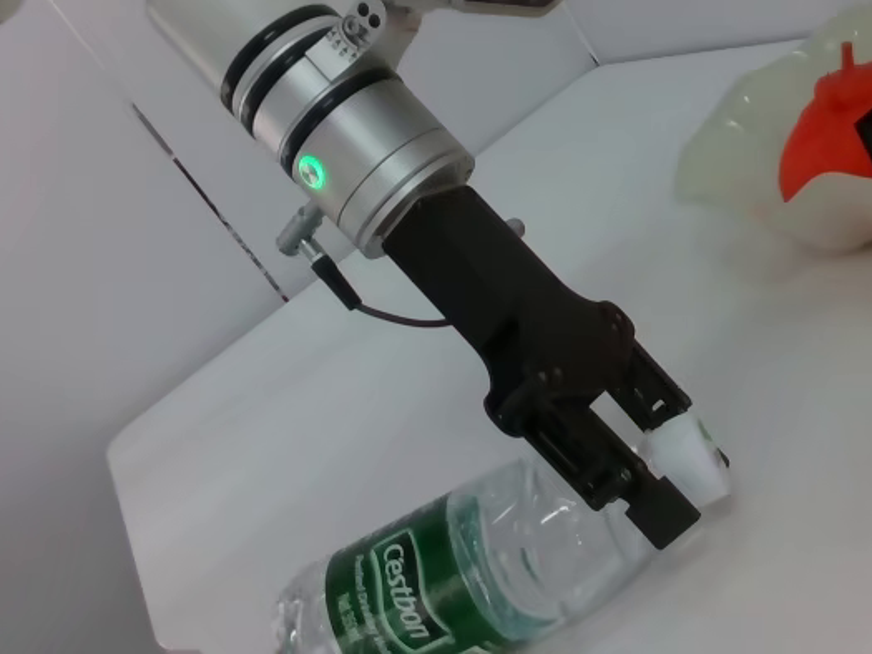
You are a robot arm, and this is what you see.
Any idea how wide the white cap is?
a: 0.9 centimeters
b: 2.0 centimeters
b
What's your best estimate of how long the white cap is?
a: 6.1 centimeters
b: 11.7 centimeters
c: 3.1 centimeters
c
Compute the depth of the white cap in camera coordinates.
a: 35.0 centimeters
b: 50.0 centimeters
a
